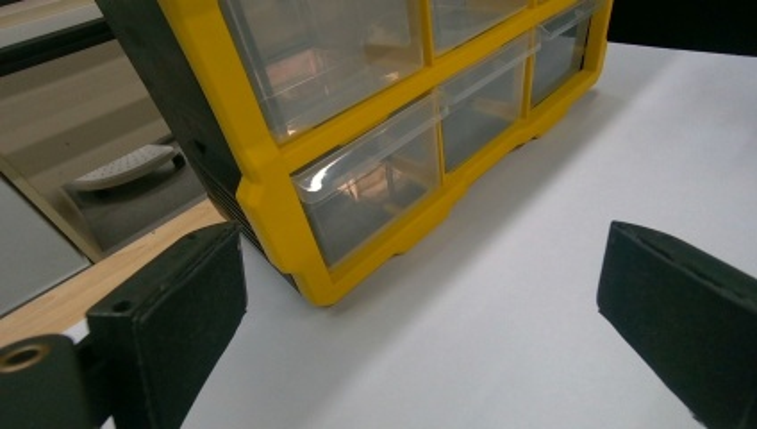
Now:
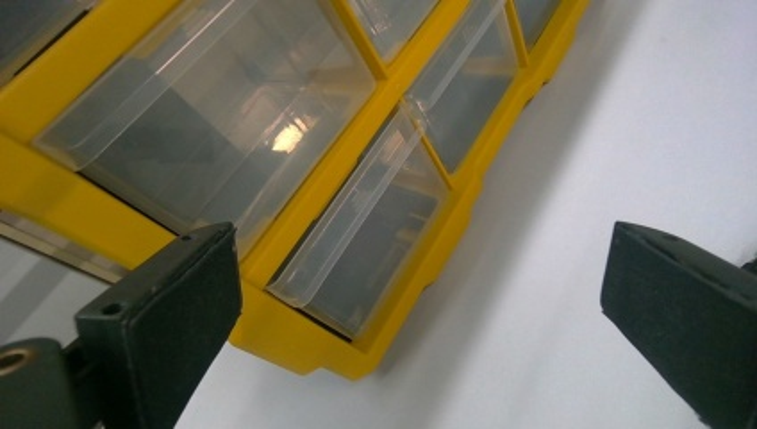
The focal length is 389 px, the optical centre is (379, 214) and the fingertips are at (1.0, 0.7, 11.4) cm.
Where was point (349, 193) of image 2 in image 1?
[377, 134]
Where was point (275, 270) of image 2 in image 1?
[300, 167]
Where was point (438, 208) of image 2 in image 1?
[426, 194]
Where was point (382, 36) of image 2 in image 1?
[440, 34]
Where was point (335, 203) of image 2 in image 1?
[364, 137]
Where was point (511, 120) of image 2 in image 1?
[501, 154]
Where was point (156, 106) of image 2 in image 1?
out of view
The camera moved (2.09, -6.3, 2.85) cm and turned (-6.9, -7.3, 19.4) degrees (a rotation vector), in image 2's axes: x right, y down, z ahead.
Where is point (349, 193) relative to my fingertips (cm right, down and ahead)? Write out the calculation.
Match in image 1: (377, 134)
Lens distortion: small
With the camera's turn undone = (377, 134) rotated by (6.9, 7.3, -19.4) degrees = (391, 81)
Disparity in y = 81 - 193 = -112 px
Pixels from centre = 81 - 214 = -133 px
Depth = (focal length · move down - pixels from centre · move ahead) / disparity = (389 · (-6.3) - (-133) · 2.85) / (-112) = (-2450.7 - (-379.05)) / (-112) = -2071.65 / (-112) = 18.5 cm
Right of the camera = (x - centre x) · depth / focal length = (349 - 379) · 18.5 / 389 = -1.4 cm
Down from the camera = (y - centre y) · depth / focal length = (193 - 214) · 18.5 / 389 = -1.0 cm
Offset = (right, down, depth) - fingertips = (-1.4, -1.0, 18.5) - (1.0, 0.7, 11.4) = (-2.4, -1.7, 7.1) cm
Between the fingers? no
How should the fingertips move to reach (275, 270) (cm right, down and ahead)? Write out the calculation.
Match in image 1: (300, 167)
Lens distortion: small
With the camera's turn undone = (300, 167) rotated by (6.9, 7.3, -19.4) degrees = (330, 142)
Disparity in y = 142 - 270 = -128 px
Pixels from centre = 142 - 214 = -72 px
Depth = (focal length · move down - pixels from centre · move ahead) / disparity = (389 · (-6.3) - (-72) · 2.85) / (-128) = (-2450.7 - (-205.2)) / (-128) = -2245.5 / (-128) = 17.5 cm
Right of the camera = (x - centre x) · depth / focal length = (275 - 379) · 17.5 / 389 = -4.7 cm
Down from the camera = (y - centre y) · depth / focal length = (270 - 214) · 17.5 / 389 = 2.5 cm
Offset = (right, down, depth) - fingertips = (-4.7, 2.5, 17.5) - (1.0, 0.7, 11.4) = (-5.7, 1.8, 6.1) cm
Between the fingers? no
